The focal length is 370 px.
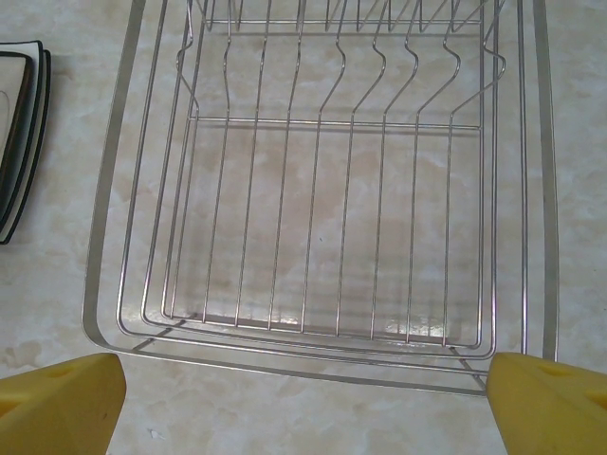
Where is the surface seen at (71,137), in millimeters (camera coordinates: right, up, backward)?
(-256, 103, -408)

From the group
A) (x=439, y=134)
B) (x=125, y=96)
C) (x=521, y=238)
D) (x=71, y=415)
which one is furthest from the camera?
(x=125, y=96)

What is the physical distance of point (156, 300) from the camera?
14.47 inches

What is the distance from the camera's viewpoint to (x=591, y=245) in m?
0.33

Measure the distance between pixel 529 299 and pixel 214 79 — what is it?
38.0 centimetres

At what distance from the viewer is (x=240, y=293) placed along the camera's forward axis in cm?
35.9

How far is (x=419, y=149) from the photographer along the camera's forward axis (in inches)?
14.34

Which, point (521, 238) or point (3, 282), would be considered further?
point (3, 282)

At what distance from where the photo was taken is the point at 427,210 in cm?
35.4

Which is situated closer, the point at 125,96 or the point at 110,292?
the point at 110,292

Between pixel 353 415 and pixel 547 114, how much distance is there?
339mm

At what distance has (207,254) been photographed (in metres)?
0.37

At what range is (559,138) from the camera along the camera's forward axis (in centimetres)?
35.2

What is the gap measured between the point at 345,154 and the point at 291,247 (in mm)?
107

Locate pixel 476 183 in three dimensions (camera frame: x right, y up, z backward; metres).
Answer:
(0.164, 0.046, -0.353)

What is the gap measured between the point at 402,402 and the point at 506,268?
0.15 metres

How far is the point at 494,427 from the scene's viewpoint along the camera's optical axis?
318 mm
